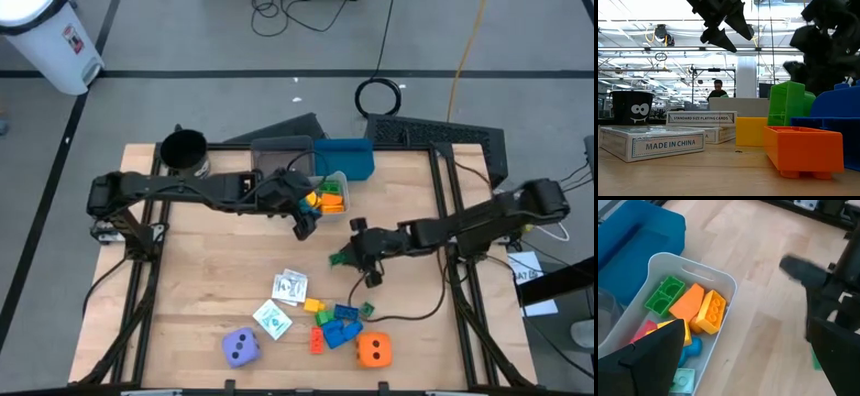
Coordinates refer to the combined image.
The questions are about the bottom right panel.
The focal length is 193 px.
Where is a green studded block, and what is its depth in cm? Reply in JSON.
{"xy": [665, 294], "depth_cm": 30.1}
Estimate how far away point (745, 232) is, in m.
0.427
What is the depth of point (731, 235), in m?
0.420
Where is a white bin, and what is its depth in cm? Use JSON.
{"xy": [714, 277], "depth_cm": 29.1}
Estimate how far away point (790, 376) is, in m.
0.294
